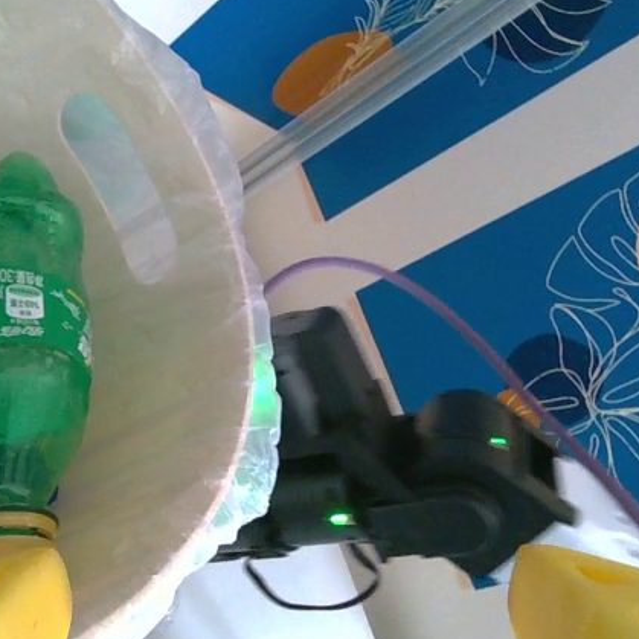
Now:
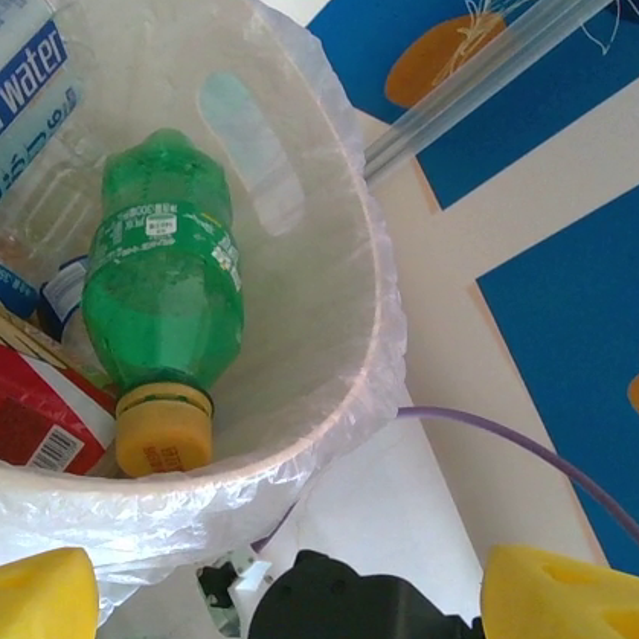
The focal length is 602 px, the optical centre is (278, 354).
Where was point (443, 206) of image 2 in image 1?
[326, 217]
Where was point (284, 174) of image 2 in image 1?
[155, 217]
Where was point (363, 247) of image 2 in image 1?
[238, 313]
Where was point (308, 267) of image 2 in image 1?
[179, 326]
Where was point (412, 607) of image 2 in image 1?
moved
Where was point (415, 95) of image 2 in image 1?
[303, 103]
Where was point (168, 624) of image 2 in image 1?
out of view
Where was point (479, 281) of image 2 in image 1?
[359, 294]
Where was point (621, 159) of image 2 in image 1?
[492, 187]
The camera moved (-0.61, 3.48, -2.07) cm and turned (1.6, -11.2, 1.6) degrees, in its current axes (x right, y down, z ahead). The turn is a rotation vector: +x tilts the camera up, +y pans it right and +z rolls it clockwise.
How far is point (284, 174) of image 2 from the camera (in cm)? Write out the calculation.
Match in image 1: (155, 217)
Lens distortion: small
Corrected for the turn = (155, 217) rotated by (-1.6, 11.2, -1.6) degrees = (271, 239)
Parallax in y = 239 - 174 = 65 px
Pixels from centre = 239 - 354 = -115 px
Depth = (focal length · move down - pixels from centre · move ahead) / parallax = (602 · 3.48 - (-115) · (-2.07)) / 65 = (2094.96 - 238.05) / 65 = 1856.91 / 65 = 28.6 cm
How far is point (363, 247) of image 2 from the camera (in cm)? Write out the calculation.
Match in image 1: (238, 313)
Lens distortion: small
Corrected for the turn = (238, 313) rotated by (-1.6, 11.2, -1.6) degrees = (355, 329)
Parallax in y = 329 - 247 = 82 px
Pixels from centre = 329 - 354 = -25 px
Depth = (focal length · move down - pixels from centre · move ahead) / parallax = (602 · 3.48 - (-25) · (-2.07)) / 82 = (2094.96 - 51.75) / 82 = 2043.21 / 82 = 24.9 cm
